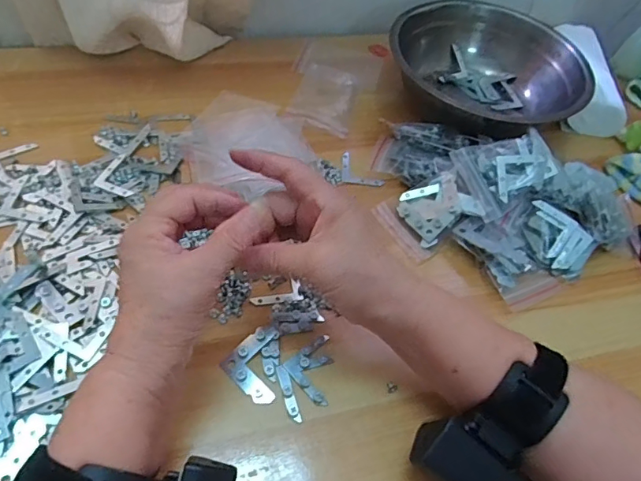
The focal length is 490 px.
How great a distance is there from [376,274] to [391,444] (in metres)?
0.128

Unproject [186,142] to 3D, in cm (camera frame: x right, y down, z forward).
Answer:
(-13.1, -9.6, 47.5)

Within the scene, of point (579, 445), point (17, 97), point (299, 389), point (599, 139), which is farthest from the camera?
point (599, 139)

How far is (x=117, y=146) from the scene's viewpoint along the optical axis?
46.7 centimetres

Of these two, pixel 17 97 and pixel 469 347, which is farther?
pixel 17 97

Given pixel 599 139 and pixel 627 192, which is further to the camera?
pixel 599 139

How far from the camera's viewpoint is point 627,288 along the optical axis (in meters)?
0.436

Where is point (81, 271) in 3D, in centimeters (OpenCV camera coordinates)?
(-18.7, 2.5, 37.7)

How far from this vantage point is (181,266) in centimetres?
25.7

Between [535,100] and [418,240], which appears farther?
[535,100]

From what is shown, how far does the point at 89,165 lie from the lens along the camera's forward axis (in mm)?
447

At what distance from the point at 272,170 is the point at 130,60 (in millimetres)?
354

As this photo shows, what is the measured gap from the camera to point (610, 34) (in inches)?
26.98

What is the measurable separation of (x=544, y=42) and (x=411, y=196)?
0.287 meters

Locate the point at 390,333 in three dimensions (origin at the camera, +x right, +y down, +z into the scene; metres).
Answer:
(0.043, 0.058, 0.298)

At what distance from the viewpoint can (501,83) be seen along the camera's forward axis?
59.6cm

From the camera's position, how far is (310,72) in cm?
56.3

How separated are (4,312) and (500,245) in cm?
39.3

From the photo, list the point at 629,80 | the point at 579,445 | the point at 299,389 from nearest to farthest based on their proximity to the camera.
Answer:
1. the point at 579,445
2. the point at 299,389
3. the point at 629,80

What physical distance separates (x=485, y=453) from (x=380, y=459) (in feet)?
0.243

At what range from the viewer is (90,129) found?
47.8 cm

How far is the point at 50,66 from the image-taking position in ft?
1.753

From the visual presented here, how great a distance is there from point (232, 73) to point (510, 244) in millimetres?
355
